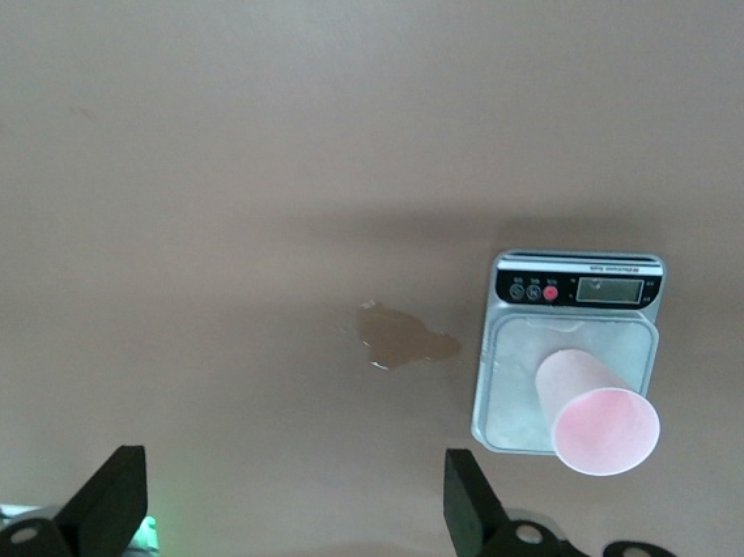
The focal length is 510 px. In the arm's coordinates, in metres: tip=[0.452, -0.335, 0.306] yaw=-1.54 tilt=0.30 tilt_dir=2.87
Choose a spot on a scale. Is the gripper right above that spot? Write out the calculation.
Scale: at (591, 302)
Where the gripper would land: (348, 211)
Offset right in the picture ≈ 0.213 m
Offset up in the picture ≈ -0.075 m
Picture right, in the arm's axes = (cos(yaw), sin(yaw)) = (cos(-1.54), sin(-1.54)) = (0.031, -1.000)
Picture up, in the arm's axes = (-sin(yaw), cos(yaw)) = (1.000, 0.031)
Move = offset right * picture right + offset up * picture up = 0.213 * (0.031, -1.000) + (-0.075) * (1.000, 0.031) = (-0.068, -0.215) m
Target = tip + move = (0.452, -0.335) + (-0.068, -0.215) = (0.384, -0.550) m
Length of the move = sqrt((-0.068)^2 + (-0.215)^2) = 0.225 m
Lined up (within 0.02 m)? 0.225 >= 0.02, so no
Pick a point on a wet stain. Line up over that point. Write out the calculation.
Wet stain: at (399, 340)
Where the gripper would land: (348, 211)
Offset right in the picture ≈ 0.049 m
Offset up in the picture ≈ -0.129 m
Picture right, in the arm's axes = (cos(yaw), sin(yaw)) = (cos(-1.54), sin(-1.54)) = (0.031, -1.000)
Picture up, in the arm's axes = (-sin(yaw), cos(yaw)) = (1.000, 0.031)
Move = offset right * picture right + offset up * picture up = 0.049 * (0.031, -1.000) + (-0.129) * (1.000, 0.031) = (-0.127, -0.053) m
Target = tip + move = (0.452, -0.335) + (-0.127, -0.053) = (0.325, -0.388) m
Length of the move = sqrt((-0.127)^2 + (-0.053)^2) = 0.138 m
Lined up before moving (within 0.02 m)? 0.138 >= 0.02, so no
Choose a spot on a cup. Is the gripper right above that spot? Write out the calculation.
Cup: at (603, 425)
Where the gripper would land: (348, 211)
Offset right in the picture ≈ 0.193 m
Offset up in the picture ≈ -0.129 m
Picture right, in the arm's axes = (cos(yaw), sin(yaw)) = (cos(-1.54), sin(-1.54)) = (0.031, -1.000)
Picture up, in the arm's axes = (-sin(yaw), cos(yaw)) = (1.000, 0.031)
Move = offset right * picture right + offset up * picture up = 0.193 * (0.031, -1.000) + (-0.129) * (1.000, 0.031) = (-0.123, -0.197) m
Target = tip + move = (0.452, -0.335) + (-0.123, -0.197) = (0.329, -0.532) m
Length of the move = sqrt((-0.123)^2 + (-0.197)^2) = 0.232 m
Lined up (within 0.02 m)? 0.232 >= 0.02, so no
